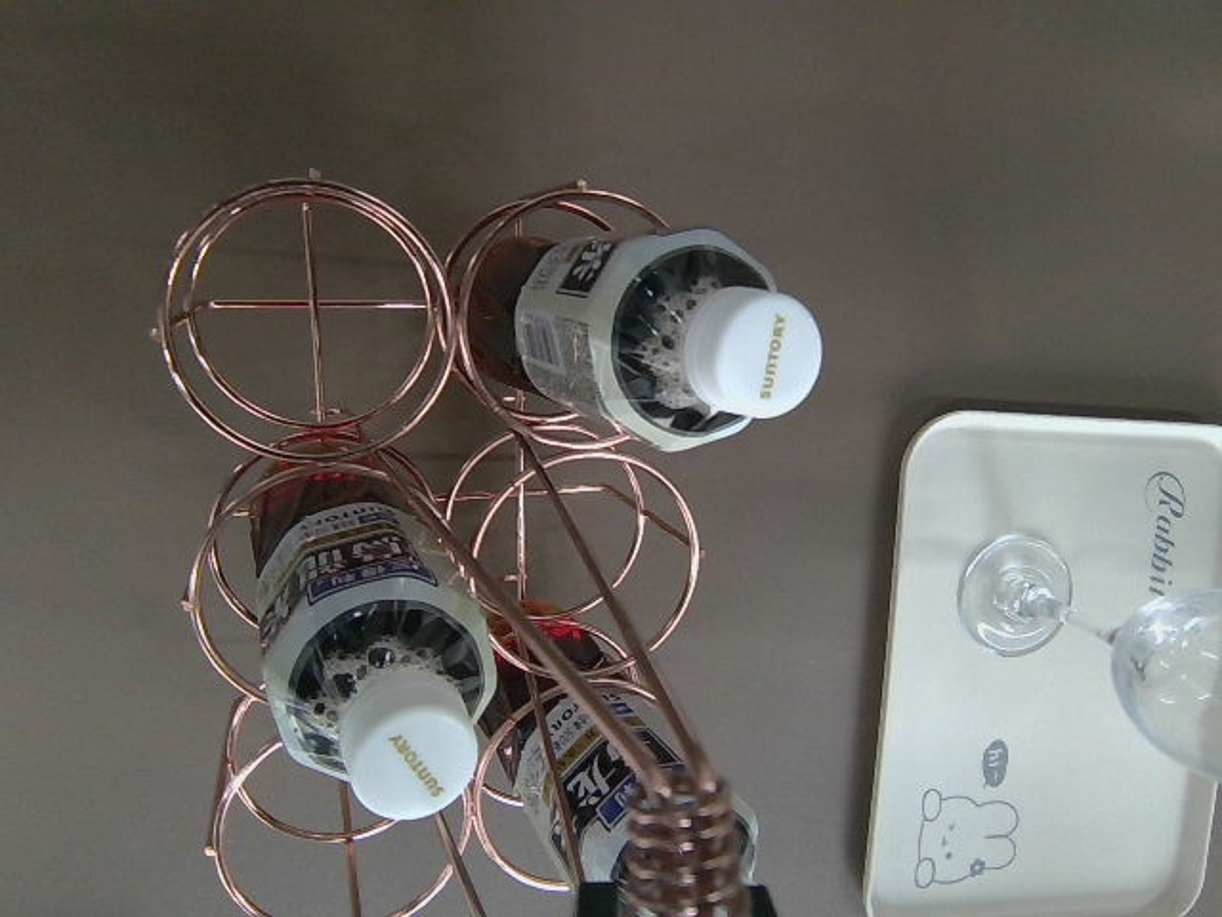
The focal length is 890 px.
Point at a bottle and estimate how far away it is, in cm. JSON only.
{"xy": [663, 335], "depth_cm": 24.9}
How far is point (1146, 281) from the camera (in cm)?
50.2
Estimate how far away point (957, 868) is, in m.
0.518
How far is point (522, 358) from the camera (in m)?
0.332
